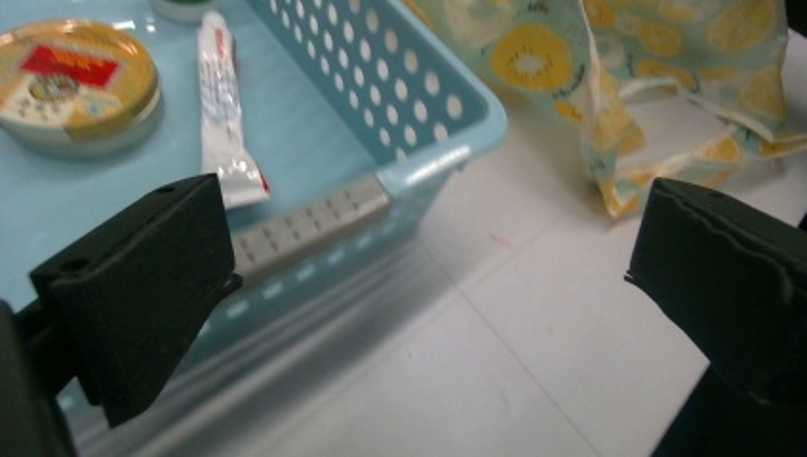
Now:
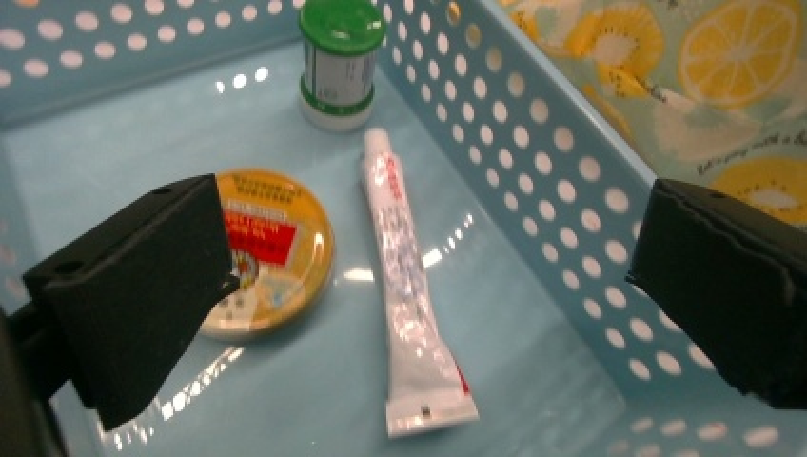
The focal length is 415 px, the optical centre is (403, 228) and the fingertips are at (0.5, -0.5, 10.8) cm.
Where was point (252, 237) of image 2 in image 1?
[78, 69]
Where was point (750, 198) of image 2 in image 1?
[517, 68]
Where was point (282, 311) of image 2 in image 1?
[97, 117]
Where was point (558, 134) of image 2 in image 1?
out of view
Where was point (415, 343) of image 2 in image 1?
[223, 153]
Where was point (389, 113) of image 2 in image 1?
[236, 16]
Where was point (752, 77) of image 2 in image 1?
out of view
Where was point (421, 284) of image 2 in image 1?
[234, 114]
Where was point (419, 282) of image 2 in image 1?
[233, 112]
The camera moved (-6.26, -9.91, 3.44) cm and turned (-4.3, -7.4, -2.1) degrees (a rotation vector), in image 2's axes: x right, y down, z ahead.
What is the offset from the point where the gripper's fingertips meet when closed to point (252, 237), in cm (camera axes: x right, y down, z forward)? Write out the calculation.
Same point in image 1: (78, 69)
Lens distortion: small
Without the rotation = (78, 69) rotated by (4.3, 7.4, 2.1) degrees = (155, 37)
Parallax in y = 37 − 237 = -200 px
Pixels from centre = 37 − 228 = -191 px
Depth = (focal length × move down − pixels from centre × move ahead) ÷ parallax = (415 × (-9.91) − (-191) × 3.44) ÷ (-200) = (-4112.65 − (-657.04)) ÷ (-200) = -3455.61 ÷ (-200) = 17.3 cm
Right of the camera = (x − centre x) × depth ÷ focal length = (252 − 403) × 17.3 ÷ 415 = -6.3 cm
Down from the camera = (y − centre y) × depth ÷ focal length = (237 − 228) × 17.3 ÷ 415 = 0.4 cm
Offset = (right, down, depth) − fingertips = (-6.3, 0.4, 17.3) − (0.5, -0.5, 10.8) = (-6.8, 0.9, 6.5) cm
Would closing now pinch that exact spot? no
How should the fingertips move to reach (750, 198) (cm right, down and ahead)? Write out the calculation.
Same point in image 1: (517, 68)
Lens distortion: small
Without the rotation = (517, 68) rotated by (4.3, 7.4, 2.1) degrees = (589, 28)
Parallax in y = 28 − 198 = -170 px
Pixels from centre = 28 − 228 = -200 px
Depth = (focal length × move down − pixels from centre × move ahead) ÷ parallax = (415 × (-9.91) − (-200) × 3.44) ÷ (-170) = (-4112.65 − (-688)) ÷ (-170) = -3424.65 ÷ (-170) = 20.1 cm
Right of the camera ≈ 17.0 cm
Down from the camera ≈ -1.5 cm
Offset = (right, down, depth) − fingertips = (17.0, -1.5, 20.1) − (0.5, -0.5, 10.8) = (16.5, -1.0, 9.3) cm
Would closing now pinch that exact spot? no
